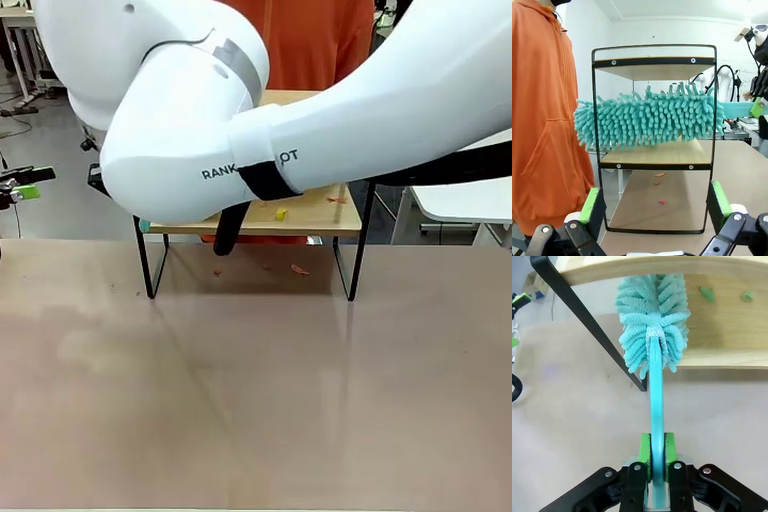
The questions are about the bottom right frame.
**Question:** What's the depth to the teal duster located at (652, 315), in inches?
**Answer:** roughly 5.3 inches

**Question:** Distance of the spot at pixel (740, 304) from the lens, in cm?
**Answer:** roughly 23.9 centimetres

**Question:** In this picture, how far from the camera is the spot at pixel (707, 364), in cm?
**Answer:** roughly 23.3 centimetres

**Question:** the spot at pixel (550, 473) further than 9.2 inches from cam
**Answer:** yep

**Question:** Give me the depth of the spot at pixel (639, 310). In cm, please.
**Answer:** roughly 13.7 centimetres

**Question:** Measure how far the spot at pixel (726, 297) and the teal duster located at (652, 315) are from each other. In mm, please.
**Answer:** roughly 179 millimetres

